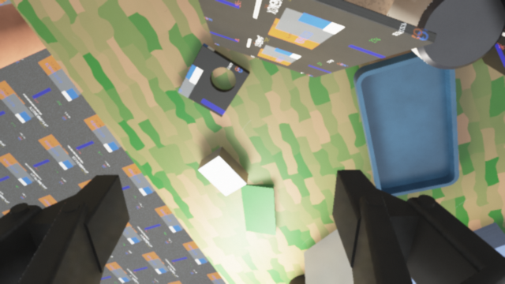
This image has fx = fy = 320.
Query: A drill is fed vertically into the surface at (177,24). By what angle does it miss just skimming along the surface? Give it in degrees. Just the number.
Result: 90
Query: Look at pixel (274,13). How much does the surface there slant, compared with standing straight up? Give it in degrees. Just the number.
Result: 26
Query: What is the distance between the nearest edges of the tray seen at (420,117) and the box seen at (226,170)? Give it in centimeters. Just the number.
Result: 17.7
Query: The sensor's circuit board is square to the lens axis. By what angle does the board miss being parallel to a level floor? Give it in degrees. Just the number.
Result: 32
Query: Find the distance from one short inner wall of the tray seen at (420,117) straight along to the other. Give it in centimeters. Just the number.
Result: 18.9
